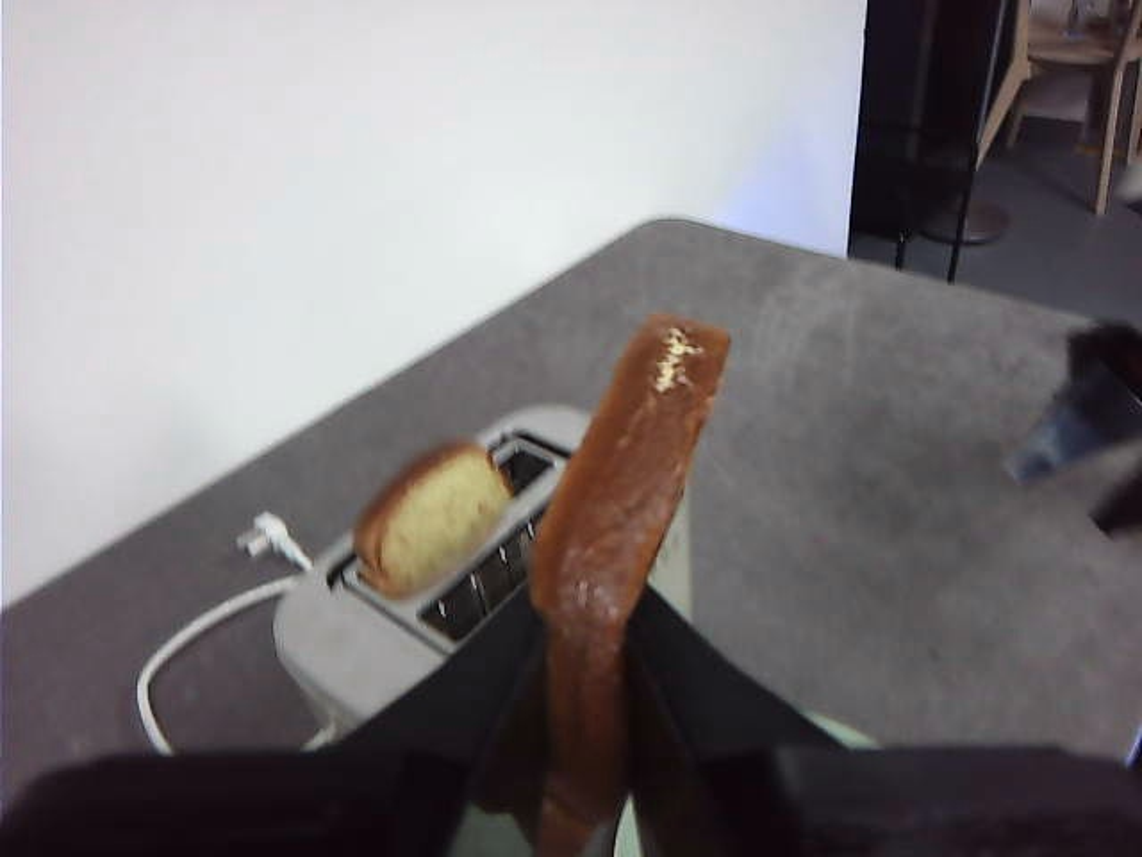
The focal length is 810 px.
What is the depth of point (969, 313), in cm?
92.8
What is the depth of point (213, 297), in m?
0.773
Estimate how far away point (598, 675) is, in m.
0.105
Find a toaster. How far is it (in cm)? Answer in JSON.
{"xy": [354, 647], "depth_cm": 42.9}
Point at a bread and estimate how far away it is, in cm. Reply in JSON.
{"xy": [441, 507], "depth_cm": 47.5}
